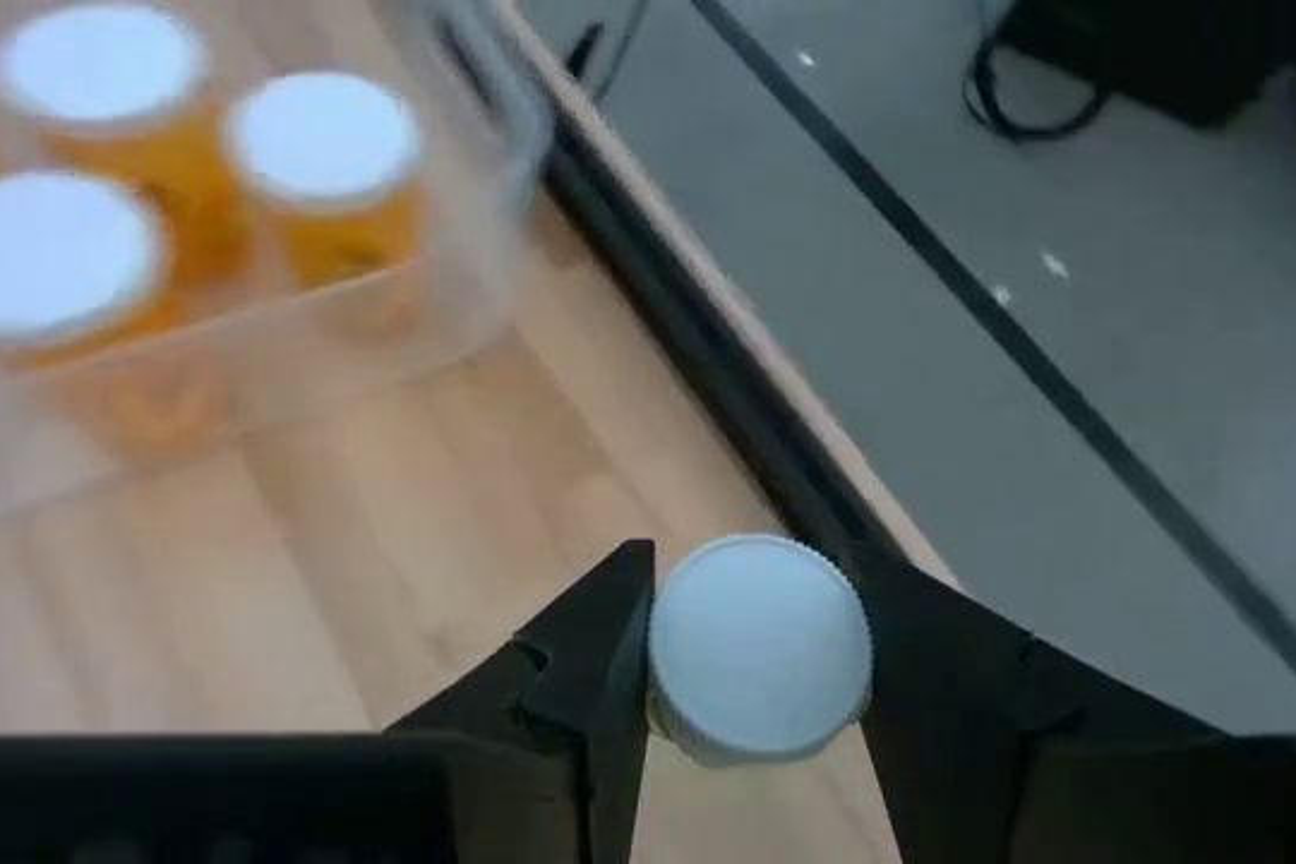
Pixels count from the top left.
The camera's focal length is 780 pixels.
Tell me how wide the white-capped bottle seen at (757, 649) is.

My estimate is 2.5 centimeters.

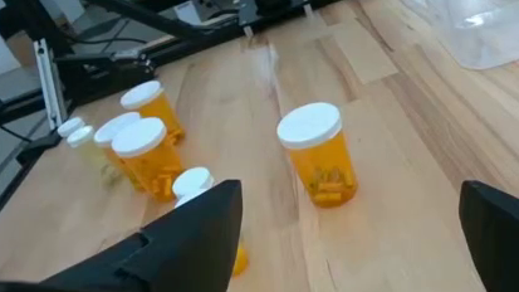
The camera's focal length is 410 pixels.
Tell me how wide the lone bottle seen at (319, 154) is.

My estimate is 3.9 centimeters.

